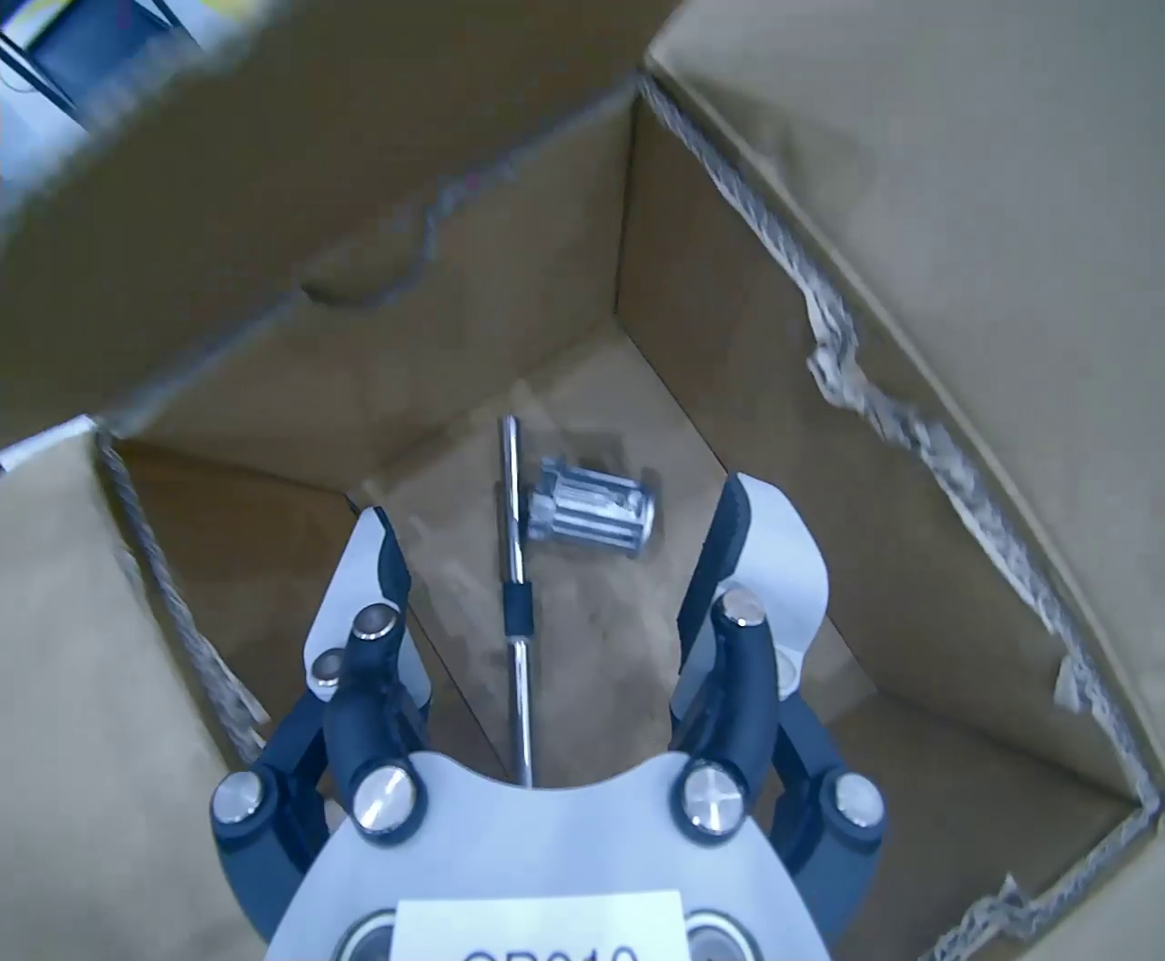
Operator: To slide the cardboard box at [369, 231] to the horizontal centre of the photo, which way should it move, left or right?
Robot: right
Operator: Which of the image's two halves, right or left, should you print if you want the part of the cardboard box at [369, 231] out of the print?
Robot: right
